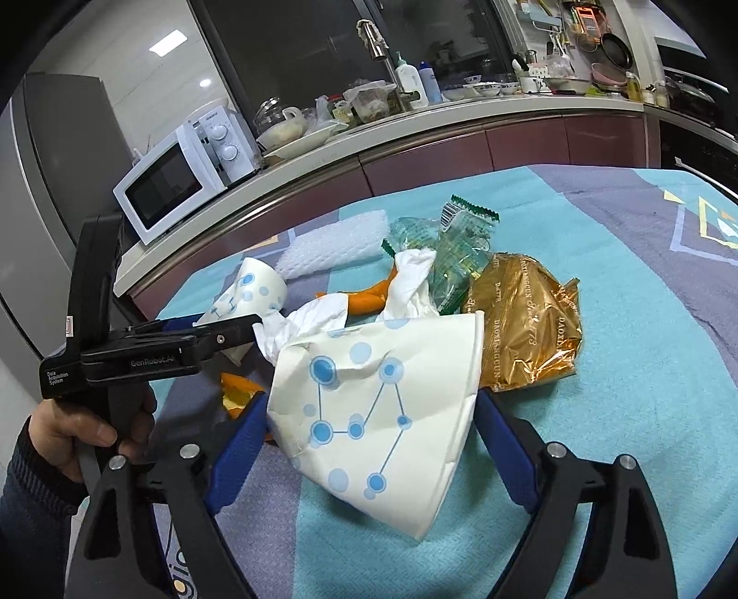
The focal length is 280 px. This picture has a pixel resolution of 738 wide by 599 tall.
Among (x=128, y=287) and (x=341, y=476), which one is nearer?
(x=341, y=476)

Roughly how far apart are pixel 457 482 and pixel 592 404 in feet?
0.236

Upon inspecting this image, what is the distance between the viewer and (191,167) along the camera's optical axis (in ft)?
1.874

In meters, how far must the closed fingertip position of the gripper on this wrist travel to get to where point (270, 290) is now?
0.123

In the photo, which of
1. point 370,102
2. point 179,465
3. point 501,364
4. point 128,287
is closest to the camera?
point 179,465

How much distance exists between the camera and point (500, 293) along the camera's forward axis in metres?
0.145

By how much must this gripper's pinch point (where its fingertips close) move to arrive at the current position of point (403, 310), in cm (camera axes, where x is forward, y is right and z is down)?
(1.8, 1.6, -4.1)

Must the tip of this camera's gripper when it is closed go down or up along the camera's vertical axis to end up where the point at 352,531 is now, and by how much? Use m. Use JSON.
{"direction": "down", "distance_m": 0.055}

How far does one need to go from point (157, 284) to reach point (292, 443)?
2.442 feet

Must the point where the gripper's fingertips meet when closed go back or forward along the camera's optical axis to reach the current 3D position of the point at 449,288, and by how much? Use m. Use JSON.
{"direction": "forward", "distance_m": 0.039}

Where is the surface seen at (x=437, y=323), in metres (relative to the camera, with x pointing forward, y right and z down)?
(0.100, 0.024, 0.002)

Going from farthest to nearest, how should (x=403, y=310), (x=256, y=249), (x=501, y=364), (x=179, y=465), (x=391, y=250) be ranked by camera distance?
(x=256, y=249)
(x=391, y=250)
(x=403, y=310)
(x=501, y=364)
(x=179, y=465)

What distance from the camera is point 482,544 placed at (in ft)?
0.251

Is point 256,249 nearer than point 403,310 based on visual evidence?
No

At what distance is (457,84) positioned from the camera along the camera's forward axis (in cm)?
90.3

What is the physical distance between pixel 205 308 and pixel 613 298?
1.329 ft

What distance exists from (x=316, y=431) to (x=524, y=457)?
2.94 inches

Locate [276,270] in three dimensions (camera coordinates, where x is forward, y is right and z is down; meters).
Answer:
(0.273, -0.095, -0.050)

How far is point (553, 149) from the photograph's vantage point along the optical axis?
623 mm

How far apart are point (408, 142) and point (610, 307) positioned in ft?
1.949

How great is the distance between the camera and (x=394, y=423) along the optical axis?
93 mm

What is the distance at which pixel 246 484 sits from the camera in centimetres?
12.8

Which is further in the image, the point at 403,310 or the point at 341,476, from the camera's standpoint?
the point at 403,310

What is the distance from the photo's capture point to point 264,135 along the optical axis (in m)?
0.730

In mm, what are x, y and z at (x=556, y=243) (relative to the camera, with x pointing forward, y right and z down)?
(181, 145, -59)

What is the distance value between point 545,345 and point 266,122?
115.4 centimetres

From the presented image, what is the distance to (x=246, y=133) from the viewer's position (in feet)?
2.308
